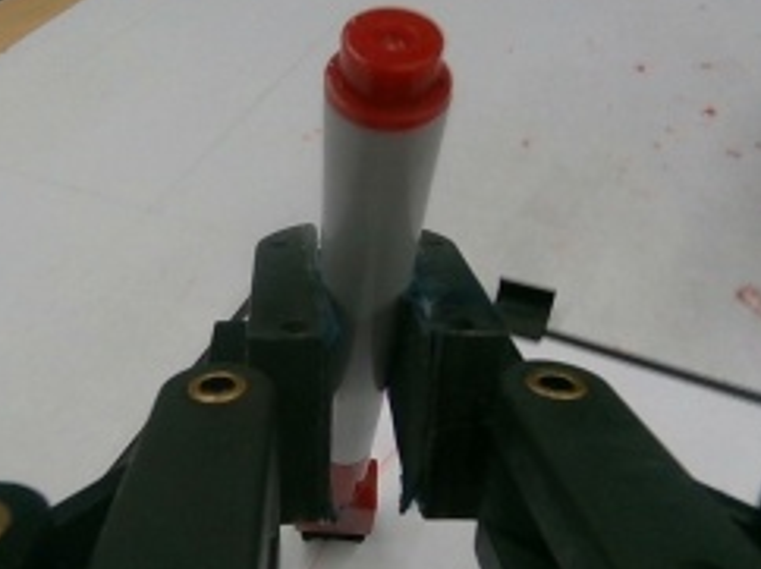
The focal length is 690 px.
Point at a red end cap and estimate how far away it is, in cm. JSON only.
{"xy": [385, 77], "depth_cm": 6.8}
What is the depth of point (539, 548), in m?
0.076
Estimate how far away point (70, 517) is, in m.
0.071
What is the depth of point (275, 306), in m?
0.088
